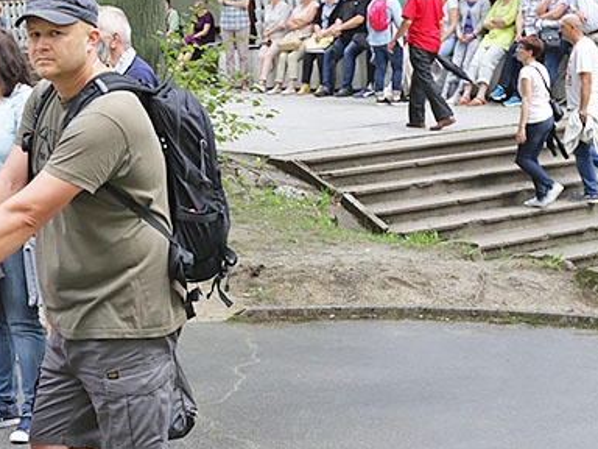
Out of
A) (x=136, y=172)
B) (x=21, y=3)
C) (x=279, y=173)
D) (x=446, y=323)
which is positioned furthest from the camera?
(x=21, y=3)

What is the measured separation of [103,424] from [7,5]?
24161 millimetres

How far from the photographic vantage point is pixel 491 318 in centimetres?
1066

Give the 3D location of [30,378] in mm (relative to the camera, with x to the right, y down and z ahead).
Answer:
(-1253, 717, 7588)

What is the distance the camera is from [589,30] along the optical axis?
19412mm

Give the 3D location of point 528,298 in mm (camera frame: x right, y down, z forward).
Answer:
(1643, 535, 12011)

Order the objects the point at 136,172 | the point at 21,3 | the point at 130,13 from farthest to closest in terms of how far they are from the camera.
1. the point at 21,3
2. the point at 130,13
3. the point at 136,172

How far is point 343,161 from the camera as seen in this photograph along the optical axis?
54.8 ft

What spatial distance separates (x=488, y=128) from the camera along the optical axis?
60.6ft

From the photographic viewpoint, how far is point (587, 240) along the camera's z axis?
16049 mm

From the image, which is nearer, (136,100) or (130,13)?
(136,100)

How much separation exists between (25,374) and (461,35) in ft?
49.0

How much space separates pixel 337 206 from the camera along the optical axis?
50.6 ft

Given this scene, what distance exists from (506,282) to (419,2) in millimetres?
7306

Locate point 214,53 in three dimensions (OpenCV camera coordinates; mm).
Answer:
(-727, -1460, 14100)

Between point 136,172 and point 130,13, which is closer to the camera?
point 136,172

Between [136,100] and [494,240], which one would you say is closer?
[136,100]

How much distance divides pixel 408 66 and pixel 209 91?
26.6ft

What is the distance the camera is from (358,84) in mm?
23195

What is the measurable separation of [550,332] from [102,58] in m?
4.21

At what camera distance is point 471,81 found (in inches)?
823

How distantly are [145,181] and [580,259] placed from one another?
35.0 feet

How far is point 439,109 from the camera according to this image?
1853 cm
